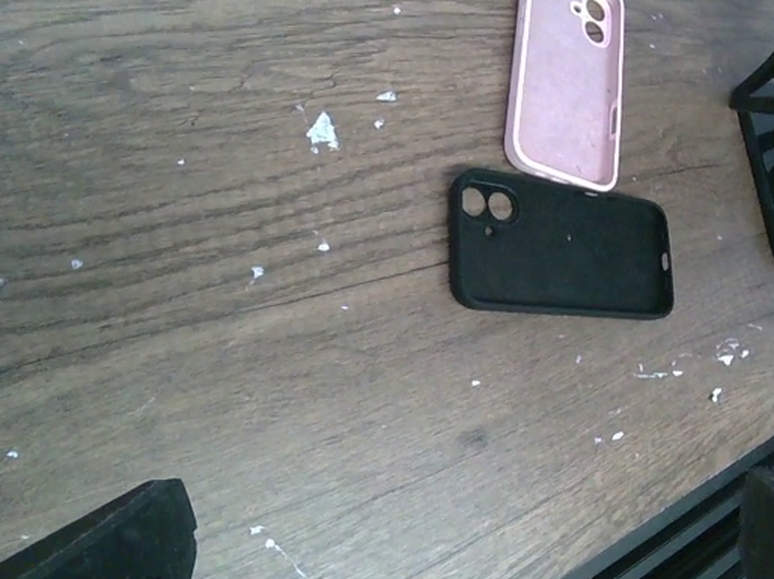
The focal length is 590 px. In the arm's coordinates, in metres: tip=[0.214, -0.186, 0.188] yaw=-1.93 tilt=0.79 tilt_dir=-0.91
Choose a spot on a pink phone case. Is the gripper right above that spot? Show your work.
Pink phone case: pixel (568, 50)
Spot straight below the gripper: (267, 460)
Gap right in the image ≈ 0.168 m
Gap up in the image ≈ 0.246 m
Image right, in the arm's axes = (cos(yaw), sin(yaw)) = (cos(-1.93), sin(-1.93)) = (-0.352, -0.936)
Image up, in the arm's axes = (-sin(yaw), cos(yaw)) = (0.936, -0.352)
Move = gap right · image right + gap up · image up = 0.168 · (-0.352, -0.936) + 0.246 · (0.936, -0.352) = (0.171, -0.244) m
Goal = tip + move = (0.214, -0.186) + (0.171, -0.244) = (0.385, -0.430) m
Length of the move = √(0.171² + (-0.244)²) = 0.298 m
Lined up (within 0.02 m)? 0.298 ≥ 0.02, so no
